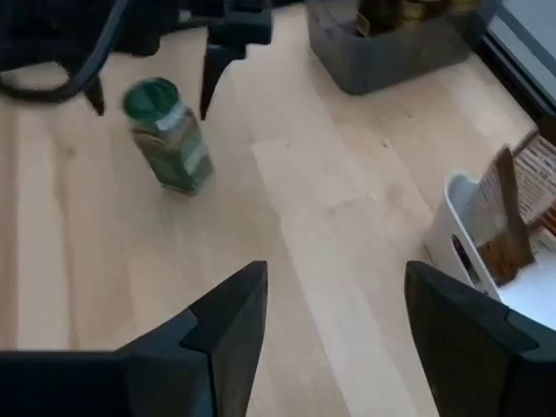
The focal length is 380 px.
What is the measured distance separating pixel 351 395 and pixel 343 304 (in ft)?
0.229

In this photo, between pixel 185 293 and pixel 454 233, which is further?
pixel 185 293

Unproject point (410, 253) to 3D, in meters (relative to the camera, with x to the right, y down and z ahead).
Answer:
(0.120, 0.040, 0.331)

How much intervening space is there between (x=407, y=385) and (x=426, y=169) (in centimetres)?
20.4

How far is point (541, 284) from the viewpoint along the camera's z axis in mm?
306

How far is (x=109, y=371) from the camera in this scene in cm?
3.7

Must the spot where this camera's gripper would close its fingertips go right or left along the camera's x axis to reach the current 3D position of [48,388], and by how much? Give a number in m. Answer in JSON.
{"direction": "left", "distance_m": 0.040}

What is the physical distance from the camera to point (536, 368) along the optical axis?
2.06 inches

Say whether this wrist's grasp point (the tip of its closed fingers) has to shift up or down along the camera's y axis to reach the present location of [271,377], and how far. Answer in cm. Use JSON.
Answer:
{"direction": "down", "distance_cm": 11.2}

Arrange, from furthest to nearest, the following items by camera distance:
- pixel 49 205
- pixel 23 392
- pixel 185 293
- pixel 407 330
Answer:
pixel 49 205
pixel 185 293
pixel 407 330
pixel 23 392

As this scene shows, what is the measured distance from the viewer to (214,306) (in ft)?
0.247

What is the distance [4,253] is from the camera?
35.8cm

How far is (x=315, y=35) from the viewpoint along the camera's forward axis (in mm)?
437

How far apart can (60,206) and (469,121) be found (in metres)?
0.432

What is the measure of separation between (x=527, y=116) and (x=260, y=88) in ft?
0.989

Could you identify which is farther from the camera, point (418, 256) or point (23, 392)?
point (418, 256)

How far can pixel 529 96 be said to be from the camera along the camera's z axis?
38.8 cm

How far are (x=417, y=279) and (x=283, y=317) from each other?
0.234m

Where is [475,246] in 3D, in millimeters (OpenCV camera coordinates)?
(141, 27, 260)

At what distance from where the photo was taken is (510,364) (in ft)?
0.190

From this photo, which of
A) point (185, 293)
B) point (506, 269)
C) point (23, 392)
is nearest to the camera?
point (23, 392)

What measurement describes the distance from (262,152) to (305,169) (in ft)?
0.164

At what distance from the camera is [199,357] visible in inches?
2.24

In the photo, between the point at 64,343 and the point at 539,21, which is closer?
the point at 64,343

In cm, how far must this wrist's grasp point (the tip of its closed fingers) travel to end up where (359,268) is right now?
22.9

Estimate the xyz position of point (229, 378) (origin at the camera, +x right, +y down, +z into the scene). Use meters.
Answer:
(-0.009, 0.031, 0.069)

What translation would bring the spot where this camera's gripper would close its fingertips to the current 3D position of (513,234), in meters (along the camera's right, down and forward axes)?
(0.124, -0.003, 0.108)
